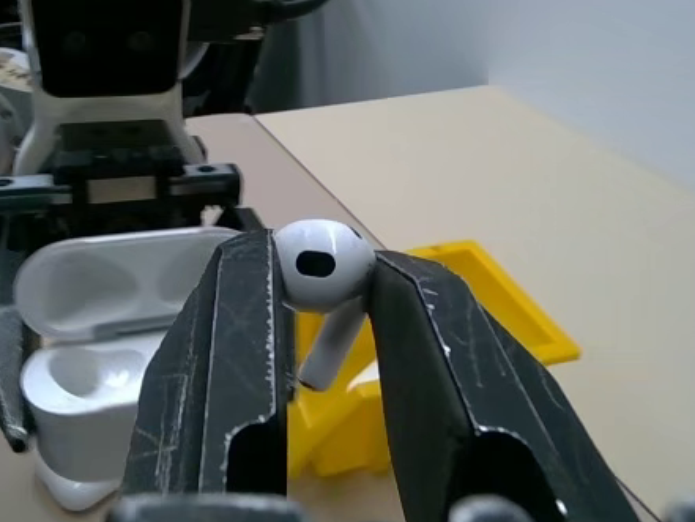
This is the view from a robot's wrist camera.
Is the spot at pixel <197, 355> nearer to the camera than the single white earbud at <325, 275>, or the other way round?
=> the spot at pixel <197, 355>
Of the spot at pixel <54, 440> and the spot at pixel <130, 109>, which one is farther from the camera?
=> the spot at pixel <130, 109>
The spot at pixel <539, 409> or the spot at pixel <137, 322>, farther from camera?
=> the spot at pixel <137, 322>
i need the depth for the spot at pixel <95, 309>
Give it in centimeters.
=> 13.1 cm
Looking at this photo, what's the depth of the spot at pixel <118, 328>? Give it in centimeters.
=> 13.3 cm
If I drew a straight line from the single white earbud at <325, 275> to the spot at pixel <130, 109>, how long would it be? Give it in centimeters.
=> 11.1 cm
